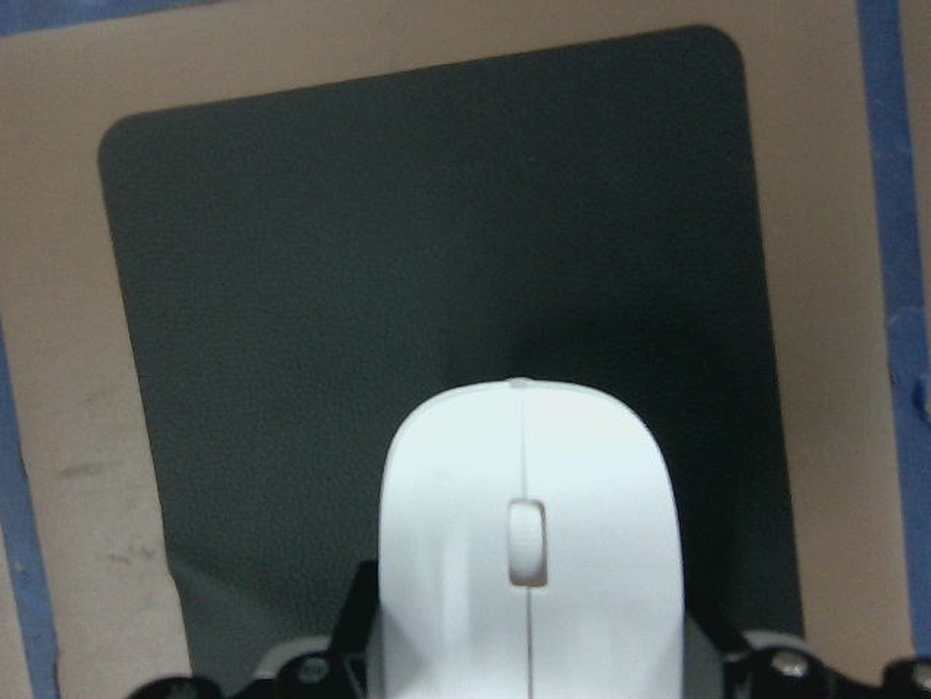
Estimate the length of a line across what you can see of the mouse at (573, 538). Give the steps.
Actual size ≈ 5.7 cm
Edges: (380, 538), (678, 538)
Size in the image = 678 - 380 = 298 px
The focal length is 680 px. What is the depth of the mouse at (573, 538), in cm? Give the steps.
Distance = focal length * actual size / size in the image = 680 * 5.7 / 298 = 13.0 cm
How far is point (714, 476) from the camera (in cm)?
17.5
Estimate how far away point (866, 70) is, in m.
0.167
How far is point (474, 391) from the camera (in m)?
0.135
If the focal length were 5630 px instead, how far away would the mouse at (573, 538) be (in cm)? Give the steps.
Distance = focal length * actual size / size in the image = 5630 * 5.7 / 298 = 107.7 cm
